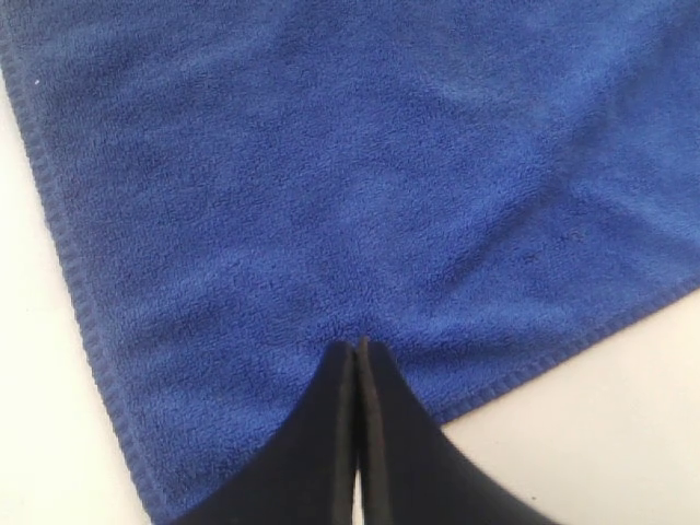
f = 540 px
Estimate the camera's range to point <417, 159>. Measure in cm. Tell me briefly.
I'd say 17.9 cm.
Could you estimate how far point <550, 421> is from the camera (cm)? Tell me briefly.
I'd say 16.3 cm.
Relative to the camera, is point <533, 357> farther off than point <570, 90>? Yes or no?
No.
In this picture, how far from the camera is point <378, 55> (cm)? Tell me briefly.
It's about 18.8 cm away.
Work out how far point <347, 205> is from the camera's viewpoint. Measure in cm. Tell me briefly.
17.2 cm from the camera.
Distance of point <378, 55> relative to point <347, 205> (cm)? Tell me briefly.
Close to 5.7 cm.
